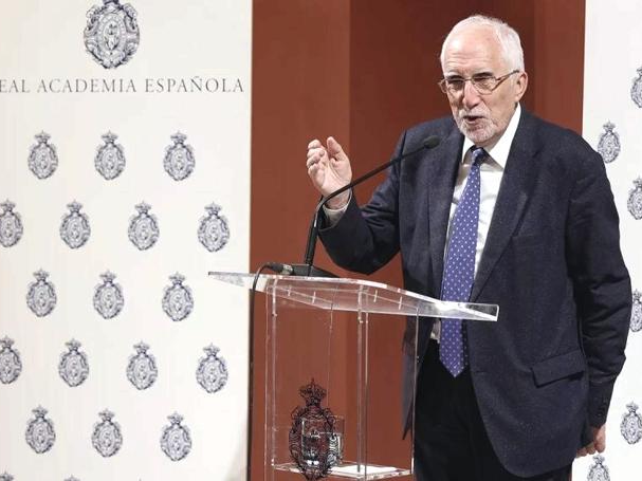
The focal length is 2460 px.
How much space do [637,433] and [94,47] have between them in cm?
222

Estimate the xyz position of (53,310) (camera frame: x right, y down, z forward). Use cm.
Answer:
(-91, 24, 837)

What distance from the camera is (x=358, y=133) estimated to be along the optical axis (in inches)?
337

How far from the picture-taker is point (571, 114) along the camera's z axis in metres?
8.58

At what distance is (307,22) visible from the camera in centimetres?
845

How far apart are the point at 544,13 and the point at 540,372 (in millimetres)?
3489

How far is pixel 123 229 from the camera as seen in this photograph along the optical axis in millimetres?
8275

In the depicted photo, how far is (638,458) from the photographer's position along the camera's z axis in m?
7.94

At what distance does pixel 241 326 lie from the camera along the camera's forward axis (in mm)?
8149

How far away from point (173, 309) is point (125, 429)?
44 cm

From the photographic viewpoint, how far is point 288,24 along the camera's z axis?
8438 mm

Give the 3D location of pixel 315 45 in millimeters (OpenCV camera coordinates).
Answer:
(-18, -669, 8445)

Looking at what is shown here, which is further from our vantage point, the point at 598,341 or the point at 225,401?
the point at 225,401

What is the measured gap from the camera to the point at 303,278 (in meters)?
4.71

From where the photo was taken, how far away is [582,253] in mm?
5561

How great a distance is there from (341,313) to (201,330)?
244 cm

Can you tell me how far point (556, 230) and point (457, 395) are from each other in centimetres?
43

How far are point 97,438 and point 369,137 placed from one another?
1433 mm

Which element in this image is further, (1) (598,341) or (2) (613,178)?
(2) (613,178)

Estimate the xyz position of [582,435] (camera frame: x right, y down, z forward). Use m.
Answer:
(0.61, 0.45, 5.72)
